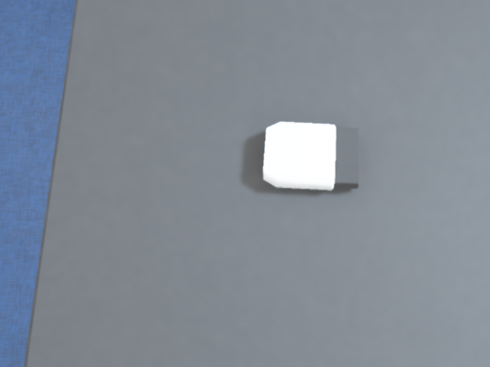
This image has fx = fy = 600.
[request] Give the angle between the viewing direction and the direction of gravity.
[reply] 22°
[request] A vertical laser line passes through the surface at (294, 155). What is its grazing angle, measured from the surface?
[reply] 90°
